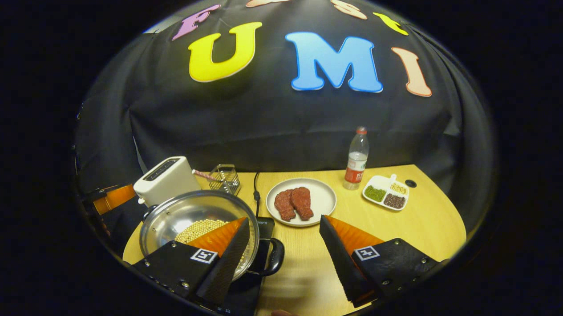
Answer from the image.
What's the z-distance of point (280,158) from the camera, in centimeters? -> about 57.1 cm
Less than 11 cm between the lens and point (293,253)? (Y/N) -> N
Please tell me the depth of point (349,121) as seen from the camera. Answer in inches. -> about 18.5 in
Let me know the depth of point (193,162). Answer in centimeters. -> about 56.7 cm
